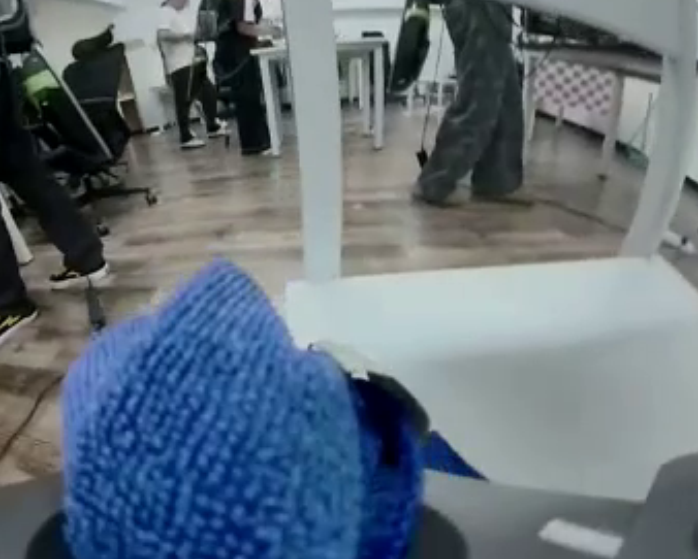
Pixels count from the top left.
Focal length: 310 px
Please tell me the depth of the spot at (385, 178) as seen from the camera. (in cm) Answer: approx. 176.6 centimetres
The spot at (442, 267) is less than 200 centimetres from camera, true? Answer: yes
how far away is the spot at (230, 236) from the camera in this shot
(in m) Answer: approx. 1.203 metres
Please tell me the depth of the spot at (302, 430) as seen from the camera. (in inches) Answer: approx. 2.6 inches
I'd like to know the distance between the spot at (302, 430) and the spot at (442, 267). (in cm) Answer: approx. 104.6 centimetres
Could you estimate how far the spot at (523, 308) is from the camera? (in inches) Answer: approx. 8.6 inches
